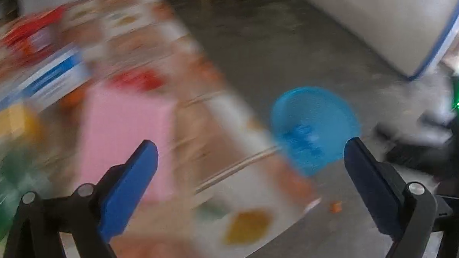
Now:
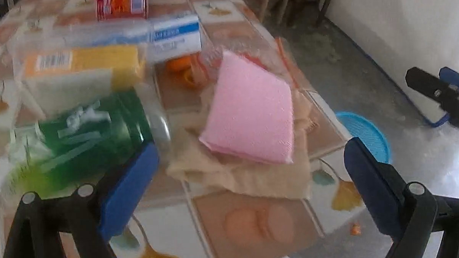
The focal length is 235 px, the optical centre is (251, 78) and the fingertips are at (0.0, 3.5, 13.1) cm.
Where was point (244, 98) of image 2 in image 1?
[105, 137]
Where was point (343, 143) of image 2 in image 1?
[246, 160]
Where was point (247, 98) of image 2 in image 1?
[109, 137]
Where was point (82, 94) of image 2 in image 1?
out of view
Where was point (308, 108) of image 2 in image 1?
[194, 128]
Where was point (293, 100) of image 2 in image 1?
[174, 122]
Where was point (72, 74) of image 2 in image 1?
out of view
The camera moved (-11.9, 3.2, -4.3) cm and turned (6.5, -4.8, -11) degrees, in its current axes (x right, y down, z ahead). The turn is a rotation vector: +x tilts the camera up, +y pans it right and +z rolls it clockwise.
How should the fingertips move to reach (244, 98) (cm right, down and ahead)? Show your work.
Same point in image 1: (105, 137)
Lens distortion: too large to triangulate
Depth by eye ≈ 21.5 cm
Right of the camera = (x - centre x) × depth / focal length = (244 - 251) × 21.5 / 235 = -0.6 cm
Down from the camera = (y - centre y) × depth / focal length = (98 - 78) × 21.5 / 235 = 1.8 cm
From the fingertips = (right, down, depth) - fingertips = (-0.6, 1.8, 21.5) - (0.0, 3.5, 13.1) = (-0.6, -1.7, 8.4) cm
Would closing now pinch that exact spot? no
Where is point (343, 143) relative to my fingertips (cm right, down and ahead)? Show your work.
Same point in image 1: (246, 160)
Lens distortion: too large to triangulate
Depth by eye ≈ 26.4 cm
Right of the camera ≈ 11.2 cm
Down from the camera ≈ 8.0 cm
From the fingertips = (right, down, depth) - fingertips = (11.2, 8.0, 26.4) - (0.0, 3.5, 13.1) = (11.2, 4.5, 13.3) cm
Would closing now pinch that exact spot? no
